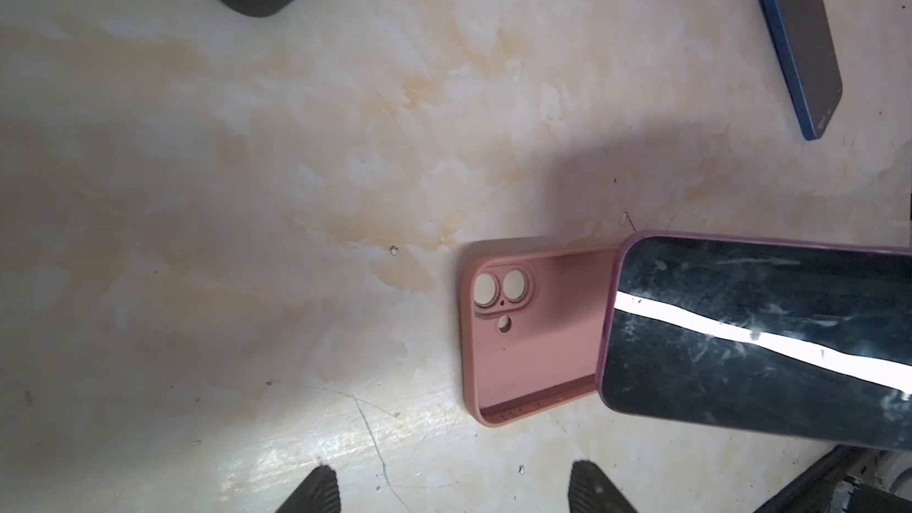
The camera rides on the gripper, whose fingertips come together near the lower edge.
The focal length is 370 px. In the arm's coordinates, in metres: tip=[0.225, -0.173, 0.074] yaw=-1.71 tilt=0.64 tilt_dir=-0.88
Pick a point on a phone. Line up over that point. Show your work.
Phone: pixel (776, 341)
Where the gripper would land: (375, 408)
Offset right in the picture ≈ 0.123 m
Offset up in the picture ≈ 0.028 m
Picture right, in the arm's axes = (cos(yaw), sin(yaw)) = (cos(-1.71), sin(-1.71)) = (-0.139, -0.990)
Picture up, in the arm's axes = (-sin(yaw), cos(yaw)) = (0.990, -0.139)
Move = offset right × picture right + offset up × picture up = 0.123 × (-0.139, -0.990) + 0.028 × (0.990, -0.139) = (0.011, -0.126) m
New position = tip + move = (0.225, -0.173) + (0.011, -0.126) = (0.236, -0.299) m
Length of the move = √(0.011² + (-0.126)²) = 0.126 m
Lined up already (within 0.02 m)? 0.126 ≥ 0.02, so no
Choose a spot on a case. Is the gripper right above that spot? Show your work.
Case: pixel (535, 336)
Where the gripper would land: (375, 408)
Offset right in the picture ≈ 0.084 m
Offset up in the picture ≈ 0.023 m
Picture right, in the arm's axes = (cos(yaw), sin(yaw)) = (cos(-1.71), sin(-1.71)) = (-0.139, -0.990)
Picture up, in the arm's axes = (-sin(yaw), cos(yaw)) = (0.990, -0.139)
Move = offset right × picture right + offset up × picture up = 0.084 × (-0.139, -0.990) + 0.023 × (0.990, -0.139) = (0.011, -0.086) m
New position = tip + move = (0.225, -0.173) + (0.011, -0.086) = (0.236, -0.259) m
Length of the move = √(0.011² + (-0.086)²) = 0.087 m
Lined up (within 0.02 m)? 0.087 ≥ 0.02, so no
